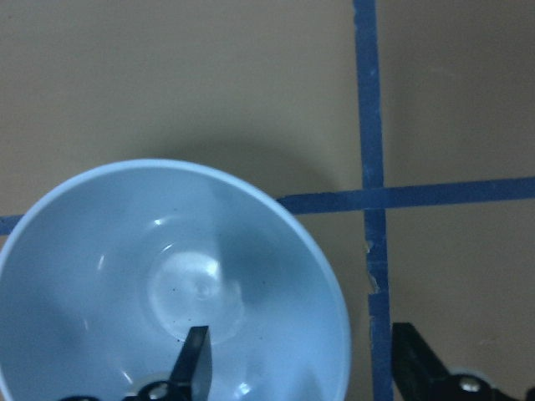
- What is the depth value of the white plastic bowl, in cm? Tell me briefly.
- Its depth is about 17.6 centimetres.
